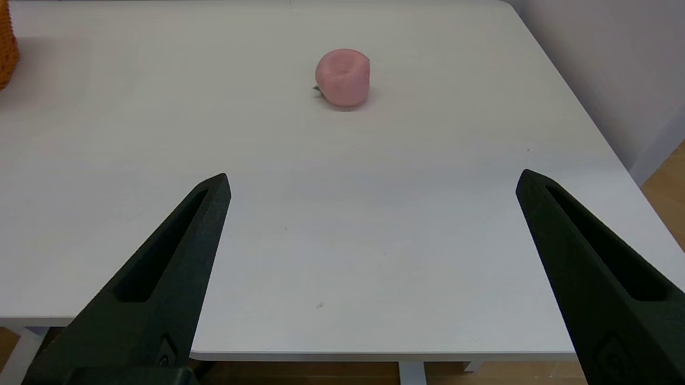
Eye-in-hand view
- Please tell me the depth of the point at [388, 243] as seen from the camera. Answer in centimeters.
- About 30.5 centimeters from the camera.
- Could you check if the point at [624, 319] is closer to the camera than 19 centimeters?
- yep
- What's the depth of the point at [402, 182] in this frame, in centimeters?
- Maybe 35.3 centimeters.
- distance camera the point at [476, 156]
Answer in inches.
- It's about 14.9 inches away.
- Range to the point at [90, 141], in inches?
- 15.4 inches.
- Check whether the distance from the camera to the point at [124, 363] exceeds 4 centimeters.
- yep
